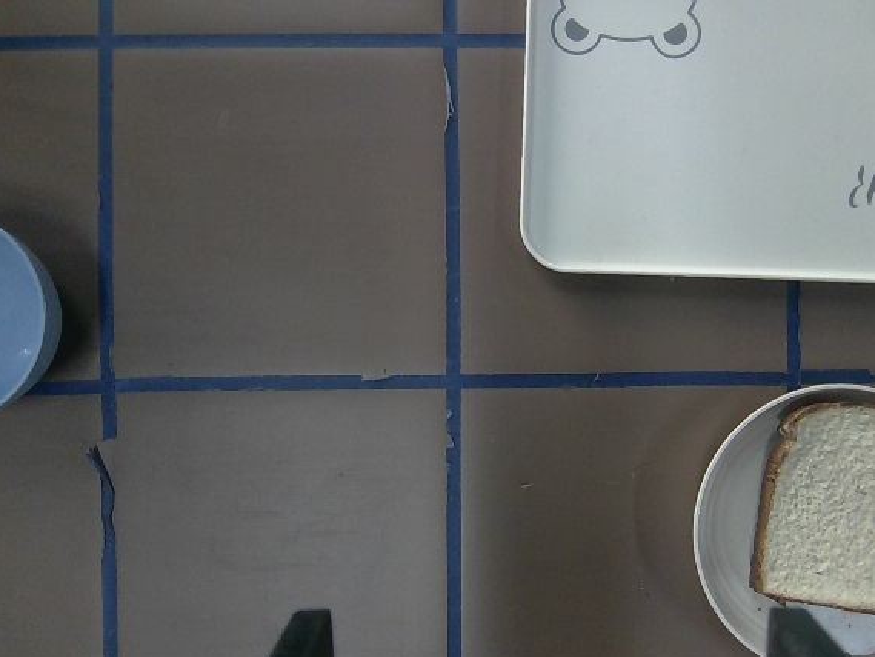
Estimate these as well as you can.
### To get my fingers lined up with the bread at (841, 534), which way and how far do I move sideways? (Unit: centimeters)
right: 22.1

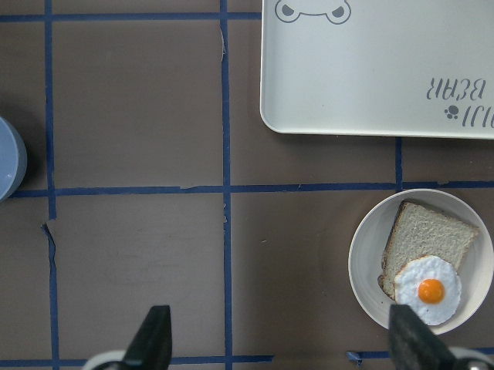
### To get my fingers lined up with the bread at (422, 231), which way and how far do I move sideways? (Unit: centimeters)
right: 22.0

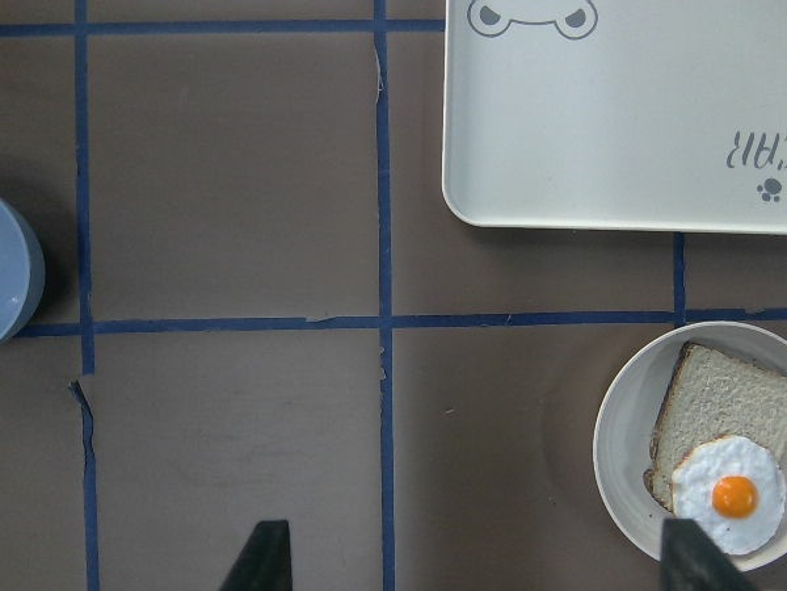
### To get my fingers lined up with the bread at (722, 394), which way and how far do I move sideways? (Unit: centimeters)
right: 22.2

